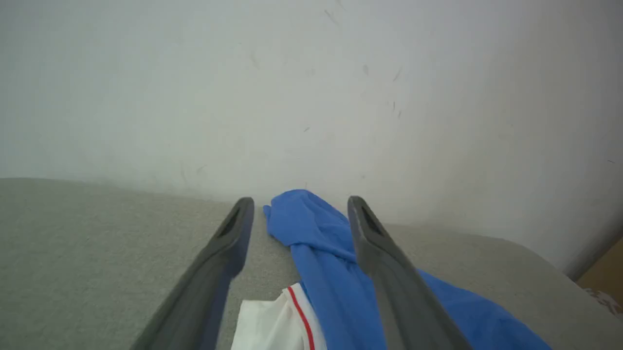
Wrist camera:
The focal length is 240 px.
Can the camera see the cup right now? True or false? False
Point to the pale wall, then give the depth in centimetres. 312,97, 45.8 centimetres
